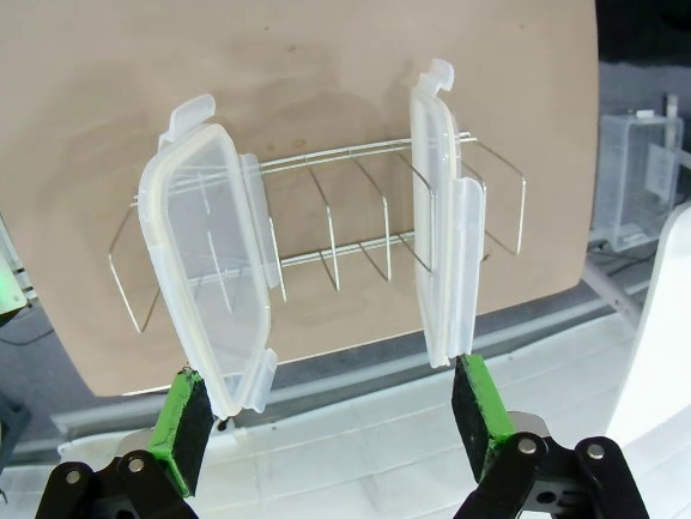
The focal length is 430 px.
Is pixel (122, 376) or is pixel (71, 451) the farther one from the camera? Answer in a sentence. -> Of pixel (122, 376) and pixel (71, 451), the one with the larger depth is pixel (71, 451).
If I'm looking through this camera, how far away is pixel (266, 120)? Tell me briefly. -> Along the camera's viewing axis, pixel (266, 120) is 34.0 cm out.
How much distance separates the camera from pixel (268, 146)? Tell me briefly. -> The photo places pixel (268, 146) at a depth of 34.9 cm.
What's the range from the camera to pixel (31, 490)? Tell me briefly. -> The distance between the lens and pixel (31, 490) is 140.2 cm.
Camera-to-pixel (277, 84) range? Tell me briefly. -> Pixel (277, 84) is at a depth of 32.9 cm.
